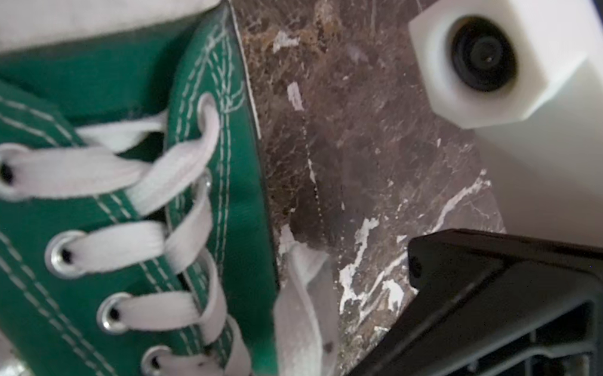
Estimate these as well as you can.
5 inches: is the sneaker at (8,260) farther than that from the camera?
nope
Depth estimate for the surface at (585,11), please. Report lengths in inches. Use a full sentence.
Relative to the camera, the surface at (585,11) sits at a depth of 3.9 inches.
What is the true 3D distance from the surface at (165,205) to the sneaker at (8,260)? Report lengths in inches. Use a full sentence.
The surface at (165,205) and the sneaker at (8,260) sit about 1.3 inches from each other.
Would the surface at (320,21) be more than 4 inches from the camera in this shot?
yep
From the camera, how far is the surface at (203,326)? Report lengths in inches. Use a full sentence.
From the viewpoint of this photo, the surface at (203,326) is 3.7 inches away.
